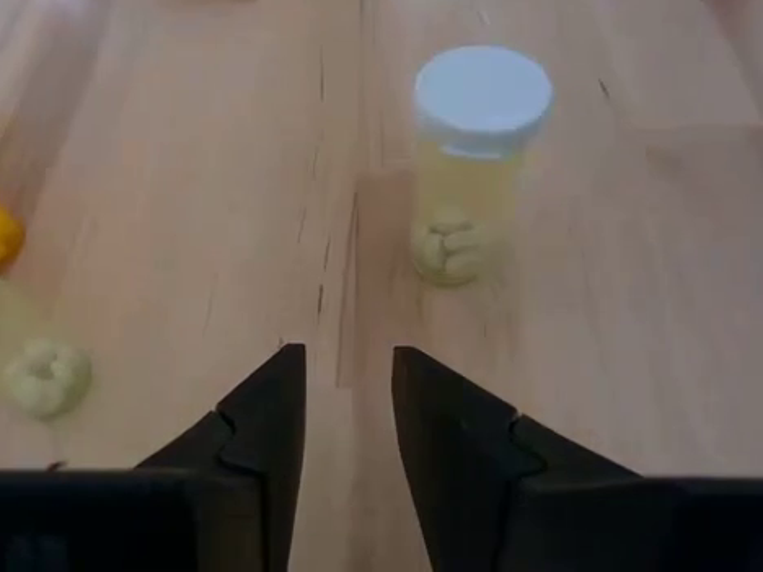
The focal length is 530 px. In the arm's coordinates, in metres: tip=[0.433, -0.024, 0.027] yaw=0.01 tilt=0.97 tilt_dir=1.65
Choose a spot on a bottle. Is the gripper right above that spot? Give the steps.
Bottle: pixel (481, 85)
Spot straight below the gripper: (362, 426)
Gap right in the image ≈ 0.028 m
Gap up in the image ≈ 0.044 m
Image right, in the arm's axes = (cos(yaw), sin(yaw)) = (cos(0.01), sin(0.01)) = (1.000, 0.010)
Image up, in the arm's axes = (-sin(yaw), cos(yaw)) = (-0.010, 1.000)
Move = gap right × image right + gap up × image up = 0.028 × (1.000, 0.010) + 0.044 × (-0.010, 1.000) = (0.028, 0.044) m
New position = tip + move = (0.433, -0.024) + (0.028, 0.044) = (0.461, 0.020) m
Length of the move = √(0.028² + 0.044²) = 0.052 m
Lined up (within 0.02 m)? 0.052 ≥ 0.02, so no
